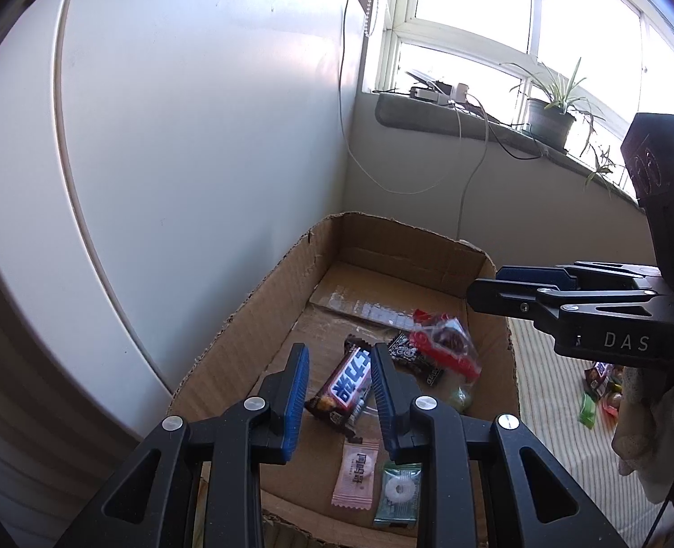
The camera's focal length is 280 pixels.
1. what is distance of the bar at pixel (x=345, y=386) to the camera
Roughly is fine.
about 16 cm
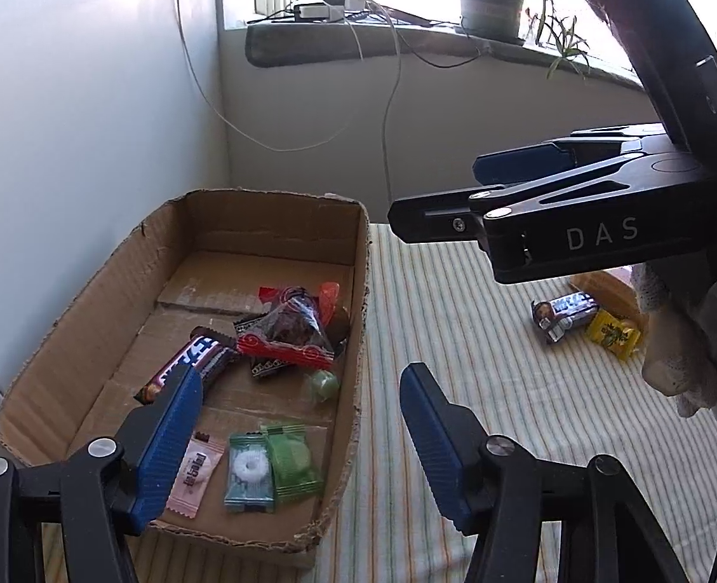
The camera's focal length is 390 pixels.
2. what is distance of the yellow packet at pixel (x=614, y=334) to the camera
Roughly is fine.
about 28 cm
